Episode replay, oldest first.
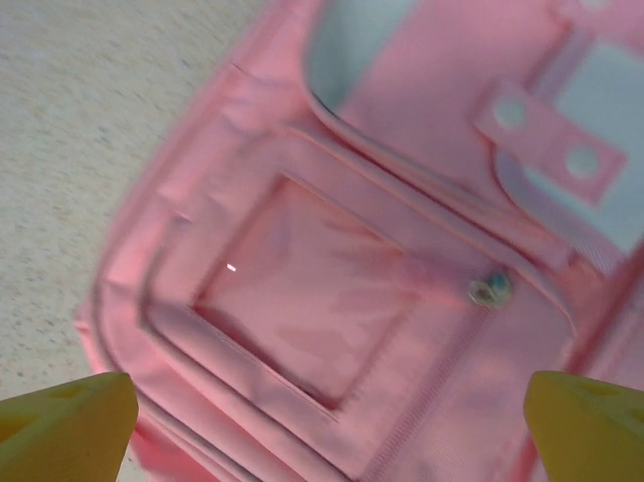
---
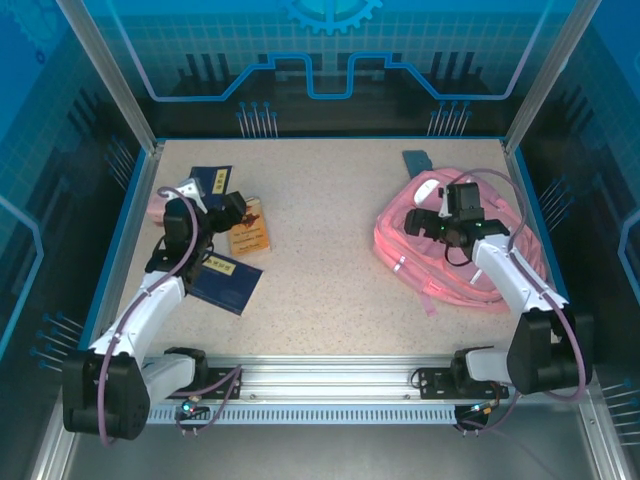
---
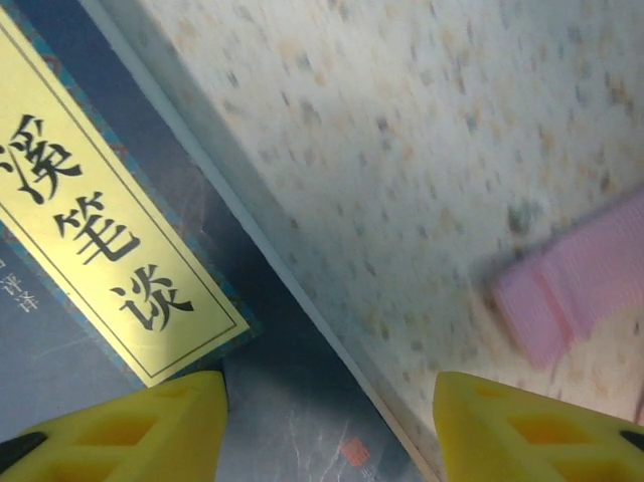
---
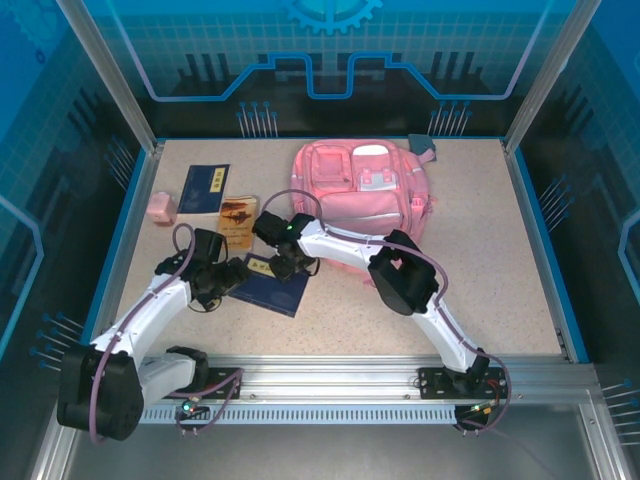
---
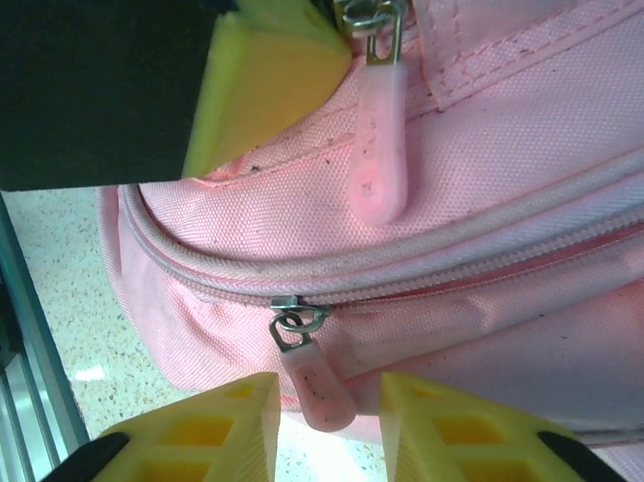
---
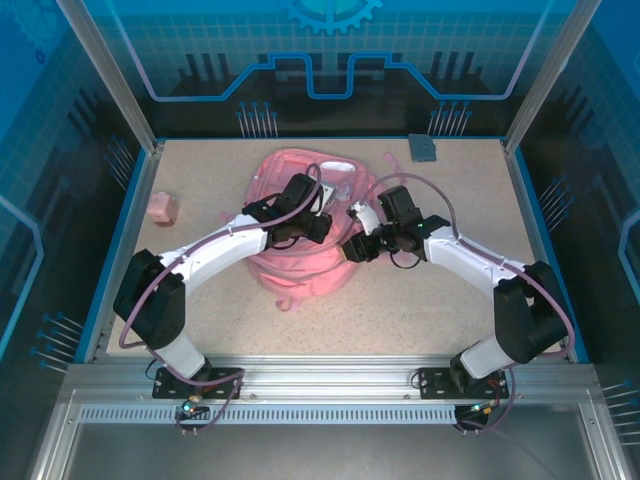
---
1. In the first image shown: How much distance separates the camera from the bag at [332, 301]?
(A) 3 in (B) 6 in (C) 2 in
B
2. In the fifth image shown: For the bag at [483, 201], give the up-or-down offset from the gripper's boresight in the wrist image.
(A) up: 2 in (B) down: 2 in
A
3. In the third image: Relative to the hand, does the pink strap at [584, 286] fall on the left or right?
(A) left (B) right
B
